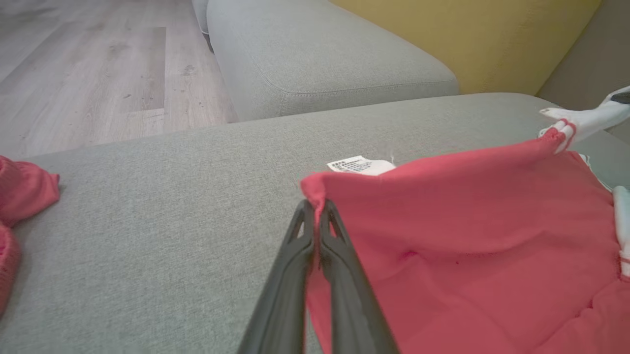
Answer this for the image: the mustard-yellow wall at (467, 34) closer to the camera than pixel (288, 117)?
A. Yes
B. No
B

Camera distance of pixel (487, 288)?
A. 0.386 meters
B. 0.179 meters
B

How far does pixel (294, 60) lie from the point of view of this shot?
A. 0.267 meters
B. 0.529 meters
B

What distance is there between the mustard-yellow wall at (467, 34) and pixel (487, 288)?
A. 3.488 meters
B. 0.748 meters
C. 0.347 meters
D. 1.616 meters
B

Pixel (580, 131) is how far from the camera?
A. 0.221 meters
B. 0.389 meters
A

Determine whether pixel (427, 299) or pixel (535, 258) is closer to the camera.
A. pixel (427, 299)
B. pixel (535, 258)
A

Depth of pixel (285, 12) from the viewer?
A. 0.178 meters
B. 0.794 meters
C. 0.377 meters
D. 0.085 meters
B

